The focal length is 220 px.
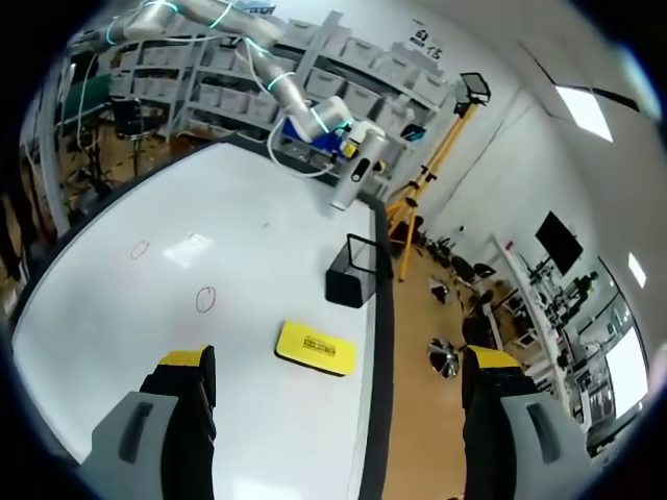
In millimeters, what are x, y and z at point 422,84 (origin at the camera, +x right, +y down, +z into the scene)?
(676, -1376, 1287)

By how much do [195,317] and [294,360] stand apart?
14.9 centimetres

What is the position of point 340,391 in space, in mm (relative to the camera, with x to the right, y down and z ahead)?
(2, 191, 267)

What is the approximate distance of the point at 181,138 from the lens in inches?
61.02

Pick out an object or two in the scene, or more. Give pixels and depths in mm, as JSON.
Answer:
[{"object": "eraser", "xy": [315, 349], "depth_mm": 271}]

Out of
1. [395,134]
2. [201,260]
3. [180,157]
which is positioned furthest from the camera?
[395,134]

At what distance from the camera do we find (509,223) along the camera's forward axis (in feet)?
7.949

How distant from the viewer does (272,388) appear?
23.1 centimetres

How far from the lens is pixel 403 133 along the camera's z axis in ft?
5.378

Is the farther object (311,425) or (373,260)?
(373,260)

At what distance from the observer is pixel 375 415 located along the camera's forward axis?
260 mm

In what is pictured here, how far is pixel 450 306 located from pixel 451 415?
44.32 inches

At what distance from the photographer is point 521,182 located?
80.60 inches

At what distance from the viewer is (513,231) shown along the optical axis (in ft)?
8.135

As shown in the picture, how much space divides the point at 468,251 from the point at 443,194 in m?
1.010

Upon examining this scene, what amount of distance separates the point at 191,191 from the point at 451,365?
72.66 inches

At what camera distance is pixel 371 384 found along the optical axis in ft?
0.958
